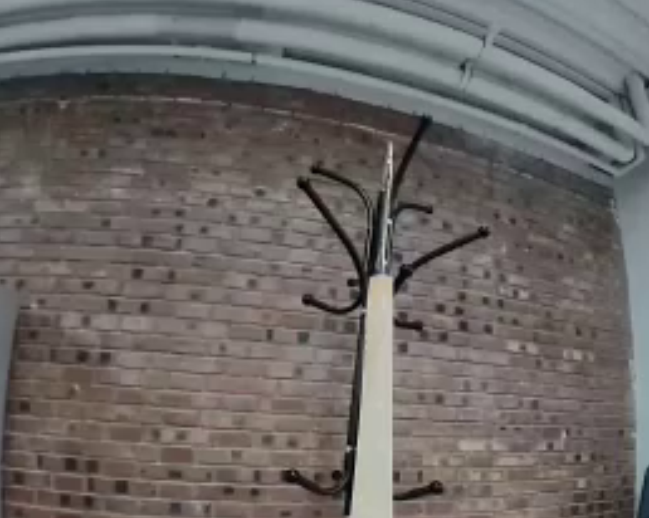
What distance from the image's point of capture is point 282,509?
3.420 ft

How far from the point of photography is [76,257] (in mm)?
1254

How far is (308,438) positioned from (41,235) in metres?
1.191

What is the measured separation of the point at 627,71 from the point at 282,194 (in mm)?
1878

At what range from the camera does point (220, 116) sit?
5.170 ft

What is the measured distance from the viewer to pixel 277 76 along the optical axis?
5.490 feet

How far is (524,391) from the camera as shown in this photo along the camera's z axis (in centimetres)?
135.2

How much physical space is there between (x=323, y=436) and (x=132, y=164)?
121.5 centimetres

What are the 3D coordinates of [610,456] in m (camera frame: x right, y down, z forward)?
(1.344, 0.854, 1.308)

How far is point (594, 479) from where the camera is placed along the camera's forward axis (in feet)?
4.096

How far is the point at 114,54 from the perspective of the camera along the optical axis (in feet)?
4.811

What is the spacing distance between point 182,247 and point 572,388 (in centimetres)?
169.7

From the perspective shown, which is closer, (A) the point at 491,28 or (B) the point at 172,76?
(A) the point at 491,28

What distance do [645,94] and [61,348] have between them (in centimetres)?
278.3

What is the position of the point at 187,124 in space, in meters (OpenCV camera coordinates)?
(-0.540, -0.546, 1.535)

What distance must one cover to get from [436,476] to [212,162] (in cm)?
144.1

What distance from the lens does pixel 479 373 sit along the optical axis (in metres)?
1.343

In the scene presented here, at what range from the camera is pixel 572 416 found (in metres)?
1.348

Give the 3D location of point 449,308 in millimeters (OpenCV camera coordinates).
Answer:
(483, 178, 1426)

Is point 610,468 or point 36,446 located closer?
point 36,446

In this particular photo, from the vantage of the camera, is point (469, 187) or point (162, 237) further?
point (469, 187)
